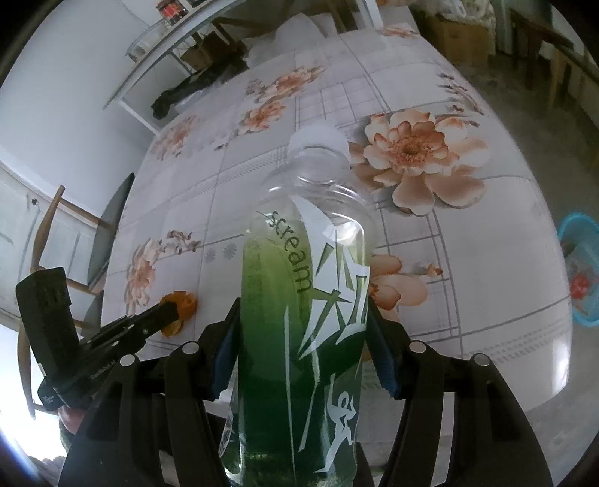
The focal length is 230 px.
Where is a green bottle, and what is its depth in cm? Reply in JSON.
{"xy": [292, 422], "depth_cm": 6.9}
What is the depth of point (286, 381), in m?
0.074
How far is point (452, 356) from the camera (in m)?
0.100
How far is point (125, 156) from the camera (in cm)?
116.5
